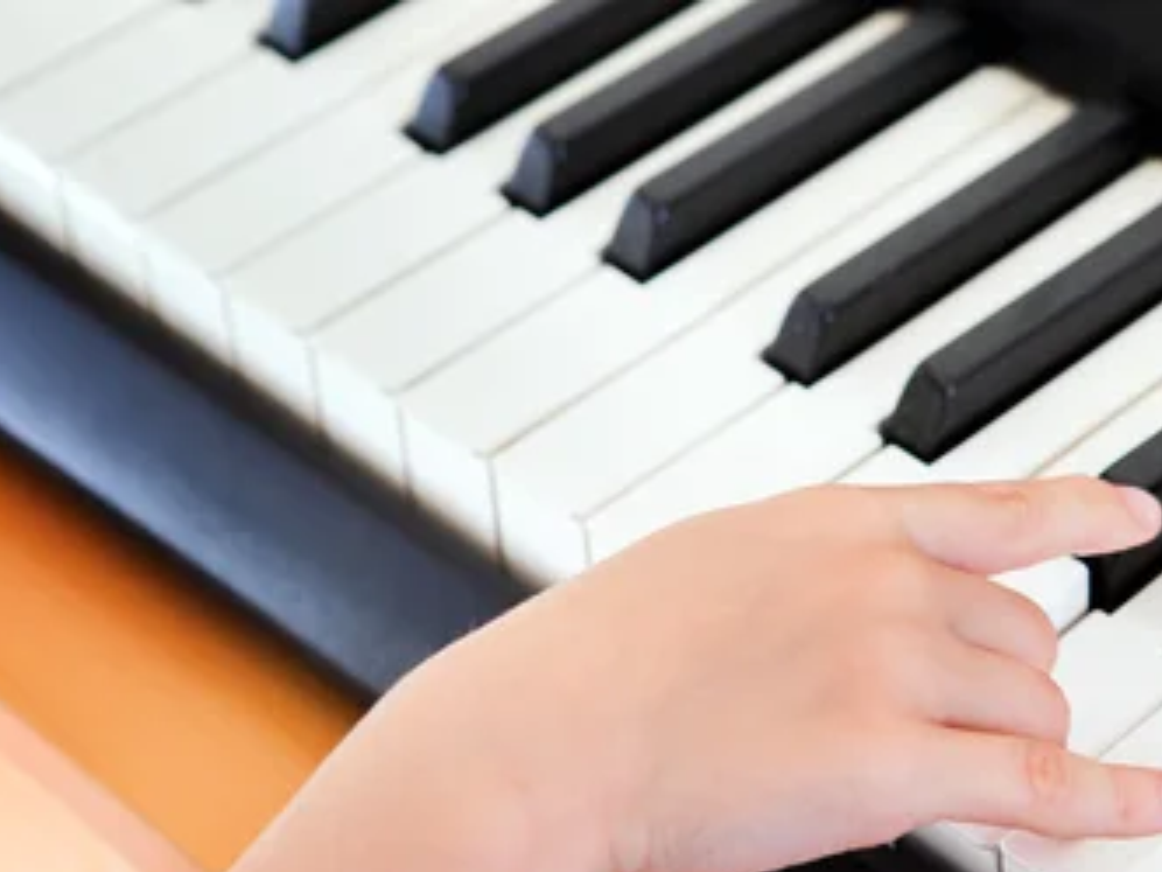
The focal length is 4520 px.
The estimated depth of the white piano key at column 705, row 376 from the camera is 0.798 m.
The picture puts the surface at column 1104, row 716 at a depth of 0.738 m.
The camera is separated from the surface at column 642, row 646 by 0.736 m.
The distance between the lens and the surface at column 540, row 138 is 0.842 m.
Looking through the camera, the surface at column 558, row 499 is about 0.776 m away.
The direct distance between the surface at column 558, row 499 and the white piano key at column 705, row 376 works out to 0.040 m.
